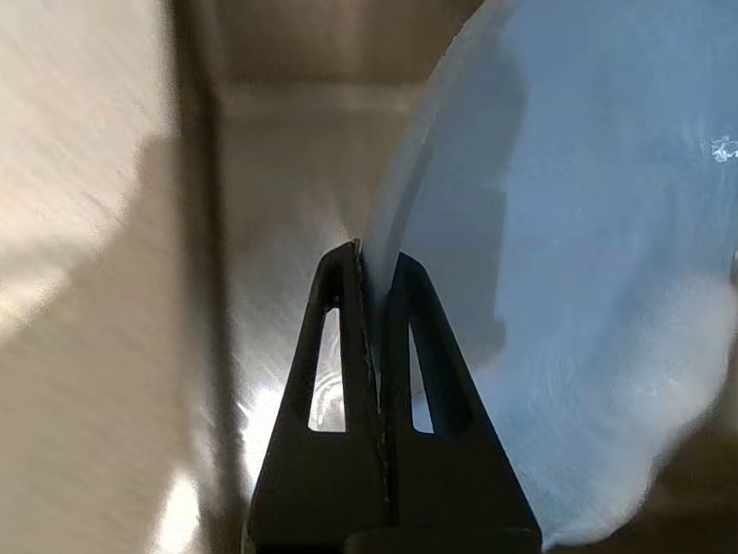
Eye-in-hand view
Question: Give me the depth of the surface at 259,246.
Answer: About 22.3 centimetres.

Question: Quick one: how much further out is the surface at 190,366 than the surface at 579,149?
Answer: About 4.6 centimetres.

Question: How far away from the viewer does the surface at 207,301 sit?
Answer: About 20.8 centimetres.

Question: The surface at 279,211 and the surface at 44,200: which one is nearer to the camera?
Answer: The surface at 44,200.

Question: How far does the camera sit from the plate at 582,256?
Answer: About 17.1 centimetres.

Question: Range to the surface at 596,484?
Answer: About 18.7 centimetres.

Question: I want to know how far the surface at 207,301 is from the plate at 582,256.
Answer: About 13.2 centimetres.

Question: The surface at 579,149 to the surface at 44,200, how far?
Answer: About 17.4 centimetres.

